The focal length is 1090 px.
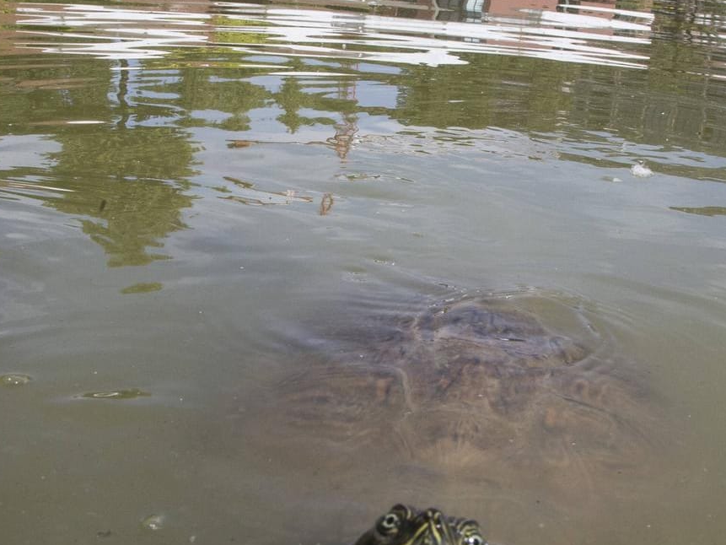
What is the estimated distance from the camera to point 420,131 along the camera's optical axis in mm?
6383

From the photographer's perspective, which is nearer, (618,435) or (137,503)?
(137,503)

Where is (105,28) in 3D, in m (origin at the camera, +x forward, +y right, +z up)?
(9.14, -2.18, 2.07)

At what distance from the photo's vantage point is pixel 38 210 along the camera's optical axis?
179 inches

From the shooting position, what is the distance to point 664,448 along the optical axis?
3.06 meters

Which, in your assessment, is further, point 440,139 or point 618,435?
point 440,139

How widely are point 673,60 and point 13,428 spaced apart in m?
7.89

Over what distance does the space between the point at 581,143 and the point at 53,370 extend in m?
3.99

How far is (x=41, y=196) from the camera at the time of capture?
15.4ft

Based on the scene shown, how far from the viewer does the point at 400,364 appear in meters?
3.28

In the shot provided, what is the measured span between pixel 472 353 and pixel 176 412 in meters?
0.91

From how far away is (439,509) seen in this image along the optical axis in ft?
8.24

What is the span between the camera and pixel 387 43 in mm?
9529

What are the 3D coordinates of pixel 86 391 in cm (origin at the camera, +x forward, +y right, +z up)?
(309, -79, -34)

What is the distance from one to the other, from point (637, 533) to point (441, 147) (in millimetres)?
3640

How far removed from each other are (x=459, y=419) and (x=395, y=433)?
187 millimetres

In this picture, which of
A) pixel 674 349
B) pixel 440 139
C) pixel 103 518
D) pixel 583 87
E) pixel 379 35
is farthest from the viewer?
pixel 379 35

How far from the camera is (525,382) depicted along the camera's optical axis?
324 centimetres

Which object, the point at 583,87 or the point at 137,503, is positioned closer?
the point at 137,503

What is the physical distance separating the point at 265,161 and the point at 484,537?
3.35 metres

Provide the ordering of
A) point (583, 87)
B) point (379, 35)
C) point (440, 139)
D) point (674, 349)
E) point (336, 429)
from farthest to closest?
point (379, 35) > point (583, 87) > point (440, 139) > point (674, 349) > point (336, 429)

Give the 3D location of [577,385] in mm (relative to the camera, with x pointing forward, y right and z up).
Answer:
(3271, 637, -338)

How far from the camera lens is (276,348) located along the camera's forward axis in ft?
11.4
